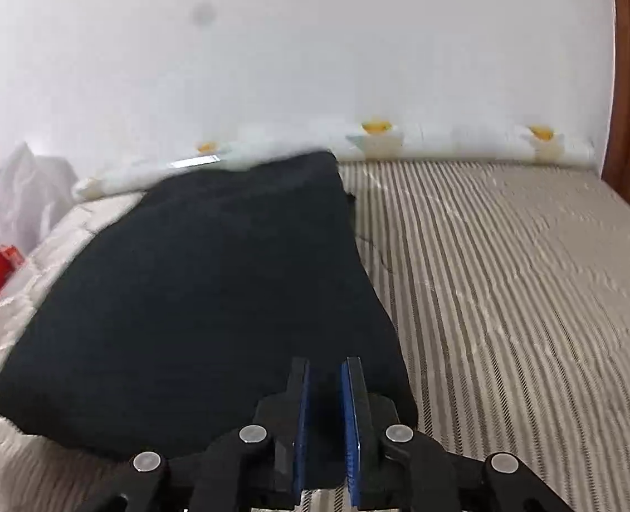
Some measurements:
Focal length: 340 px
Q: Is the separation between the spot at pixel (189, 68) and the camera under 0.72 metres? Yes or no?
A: yes
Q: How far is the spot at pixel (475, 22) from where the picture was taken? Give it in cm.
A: roughly 29.6 centimetres
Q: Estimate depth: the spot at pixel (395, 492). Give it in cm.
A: roughly 6.1 centimetres
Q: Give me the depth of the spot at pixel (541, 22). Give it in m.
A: roughly 0.270 metres
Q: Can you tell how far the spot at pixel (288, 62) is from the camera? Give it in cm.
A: roughly 36.9 centimetres
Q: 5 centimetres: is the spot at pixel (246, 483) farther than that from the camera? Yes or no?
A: yes
